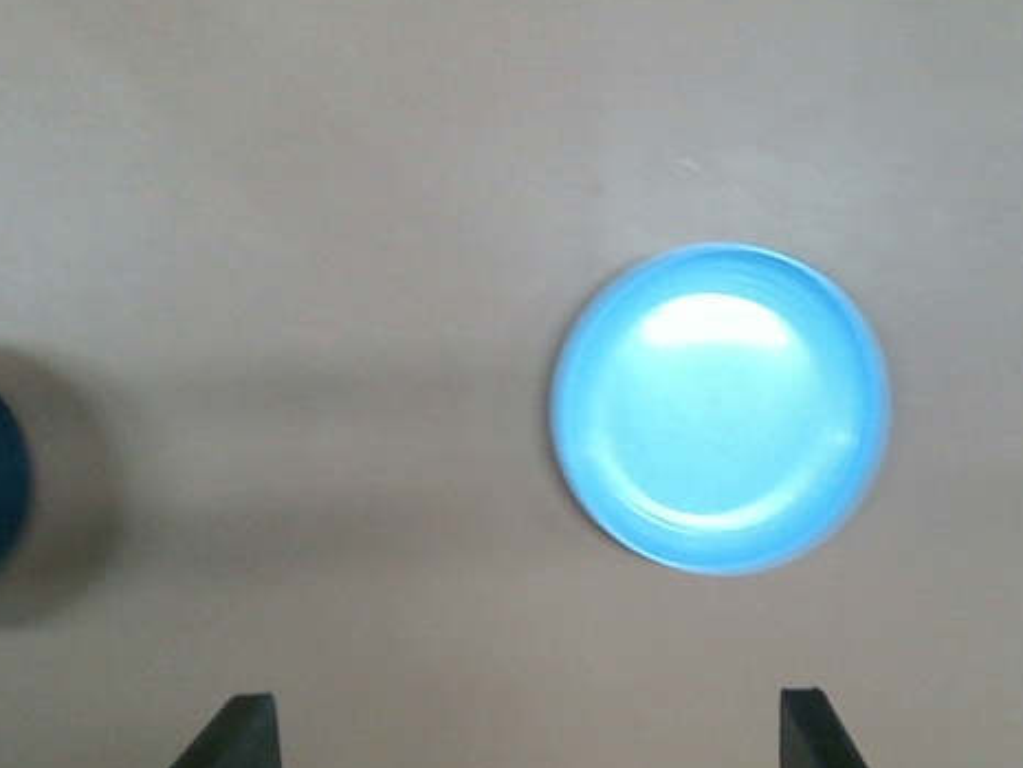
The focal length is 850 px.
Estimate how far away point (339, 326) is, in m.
0.51
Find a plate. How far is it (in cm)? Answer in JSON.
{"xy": [720, 386], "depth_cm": 51.3}
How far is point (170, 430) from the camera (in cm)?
50.5
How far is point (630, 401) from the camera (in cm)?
51.1
